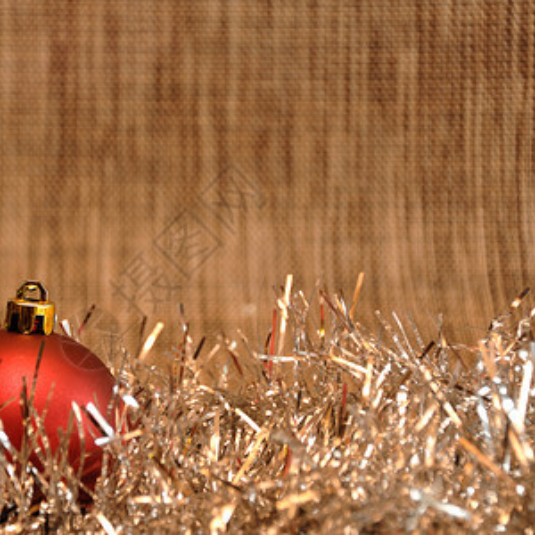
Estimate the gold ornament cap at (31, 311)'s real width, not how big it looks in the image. Measured across, the gold ornament cap at (31, 311) comes to 0.014 metres.
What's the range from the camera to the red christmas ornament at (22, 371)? From the look of it, the red christmas ornament at (22, 371) is 0.405 metres from the camera.
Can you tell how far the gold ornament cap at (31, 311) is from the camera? The camera is separated from the gold ornament cap at (31, 311) by 0.416 metres.
